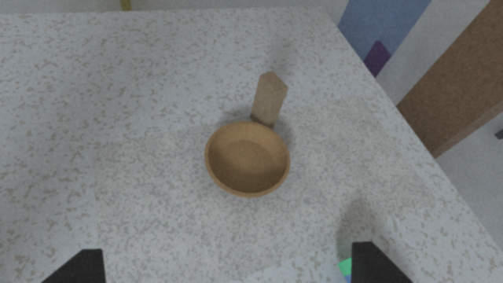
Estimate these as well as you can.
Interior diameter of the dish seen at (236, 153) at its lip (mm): 112 mm
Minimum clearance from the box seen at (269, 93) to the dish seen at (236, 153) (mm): 7 mm
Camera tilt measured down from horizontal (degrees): 55°
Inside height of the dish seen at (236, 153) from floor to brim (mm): 26 mm
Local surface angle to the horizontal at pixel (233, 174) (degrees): 0°
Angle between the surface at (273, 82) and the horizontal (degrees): 1°
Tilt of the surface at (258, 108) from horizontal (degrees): 90°
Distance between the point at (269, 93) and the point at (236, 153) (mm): 103 mm
